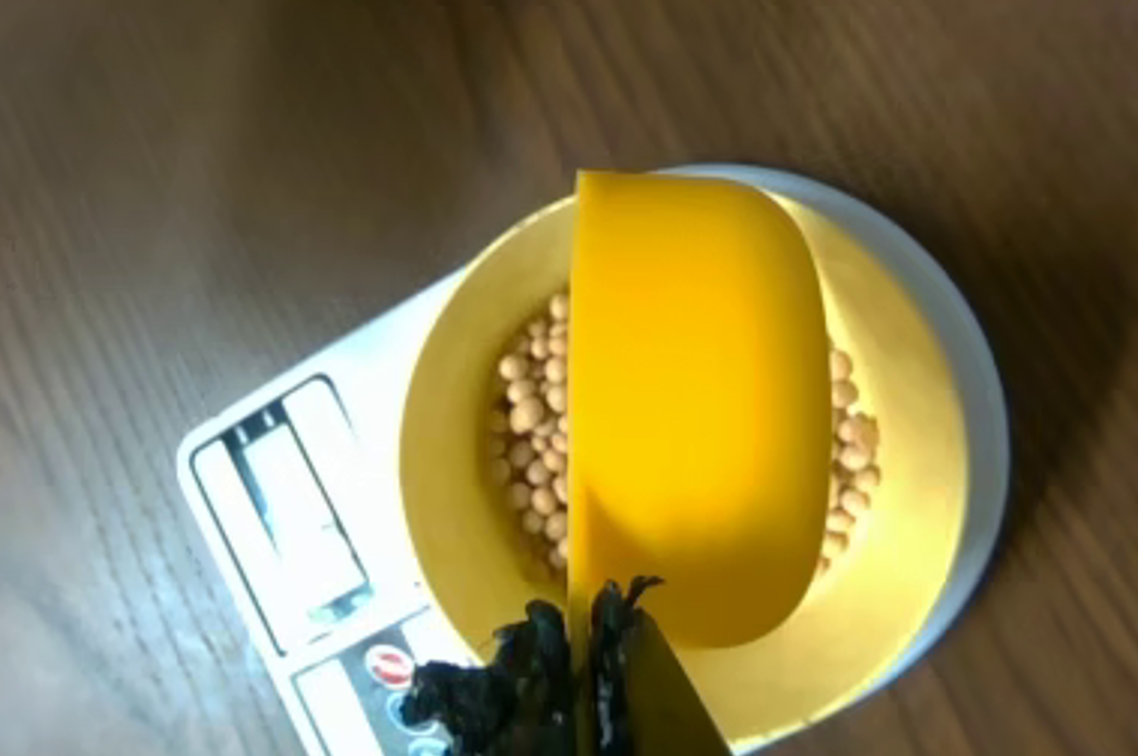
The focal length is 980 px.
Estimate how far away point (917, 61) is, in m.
0.278
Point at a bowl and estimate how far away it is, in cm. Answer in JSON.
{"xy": [779, 682], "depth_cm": 20.8}
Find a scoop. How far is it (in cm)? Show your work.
Location: (698, 325)
Endpoints: (699, 181), (699, 646)
Size in the image = 646 - 181 = 465 px
True size ≈ 5.8 cm
Distance from the camera = focal length * true size / size in the image = 980 * 5.8 / 465 = 12.2 cm
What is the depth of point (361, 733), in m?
0.279
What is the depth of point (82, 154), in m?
0.323
